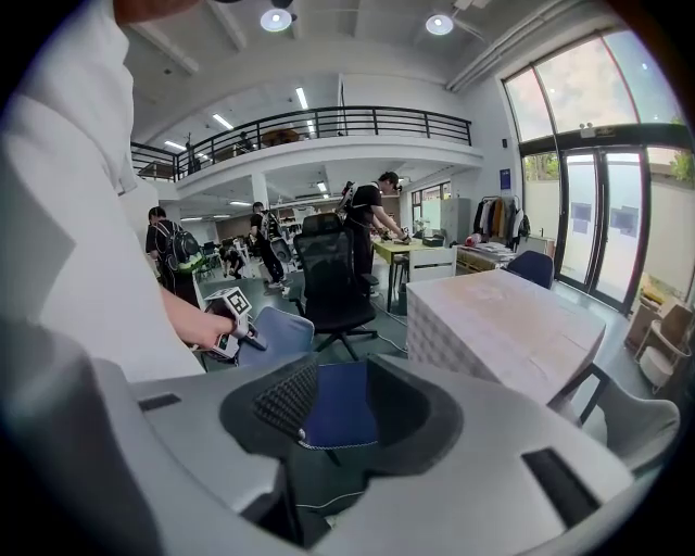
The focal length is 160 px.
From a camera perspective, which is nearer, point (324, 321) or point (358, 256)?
point (324, 321)

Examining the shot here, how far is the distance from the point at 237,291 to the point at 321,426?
56.3 centimetres

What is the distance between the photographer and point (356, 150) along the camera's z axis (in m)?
2.897

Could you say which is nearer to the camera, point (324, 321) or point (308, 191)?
point (324, 321)

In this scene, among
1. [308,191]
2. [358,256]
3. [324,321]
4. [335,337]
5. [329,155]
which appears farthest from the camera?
[308,191]

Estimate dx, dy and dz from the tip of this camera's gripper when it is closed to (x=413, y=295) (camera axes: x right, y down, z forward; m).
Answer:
(0.312, 0.040, 0.610)

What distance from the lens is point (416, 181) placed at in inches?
193.11

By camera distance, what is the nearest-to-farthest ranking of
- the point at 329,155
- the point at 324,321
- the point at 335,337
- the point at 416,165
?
1. the point at 324,321
2. the point at 335,337
3. the point at 329,155
4. the point at 416,165

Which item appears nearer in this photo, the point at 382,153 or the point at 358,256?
the point at 358,256

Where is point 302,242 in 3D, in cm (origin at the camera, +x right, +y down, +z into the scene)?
(-37.4, -28.1, 135.9)

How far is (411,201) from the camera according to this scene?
513.4 cm

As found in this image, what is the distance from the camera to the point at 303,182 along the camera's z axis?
4.569 m

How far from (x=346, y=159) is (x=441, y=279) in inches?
129.39

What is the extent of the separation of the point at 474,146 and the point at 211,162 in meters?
6.722

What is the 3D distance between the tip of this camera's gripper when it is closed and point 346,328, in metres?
1.036

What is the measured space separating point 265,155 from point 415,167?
3.914 metres

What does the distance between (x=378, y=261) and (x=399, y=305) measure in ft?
6.200

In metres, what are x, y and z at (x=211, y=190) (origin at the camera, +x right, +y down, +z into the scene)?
(-3.720, -2.346, 3.462)

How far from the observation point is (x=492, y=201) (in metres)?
2.715

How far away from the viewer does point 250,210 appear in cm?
512.6

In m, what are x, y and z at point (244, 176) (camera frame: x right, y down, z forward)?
(-2.283, -2.236, 3.022)

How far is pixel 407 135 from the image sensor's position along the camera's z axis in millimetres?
2974

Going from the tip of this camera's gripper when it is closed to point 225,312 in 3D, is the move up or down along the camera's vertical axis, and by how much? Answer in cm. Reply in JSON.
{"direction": "down", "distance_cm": 3.3}

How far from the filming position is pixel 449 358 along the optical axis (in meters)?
0.457

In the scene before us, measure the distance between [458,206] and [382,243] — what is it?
3.386m

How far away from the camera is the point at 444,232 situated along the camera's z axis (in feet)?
14.644

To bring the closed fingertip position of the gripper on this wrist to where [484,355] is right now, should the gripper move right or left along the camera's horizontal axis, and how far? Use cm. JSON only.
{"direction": "right", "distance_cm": 36.4}
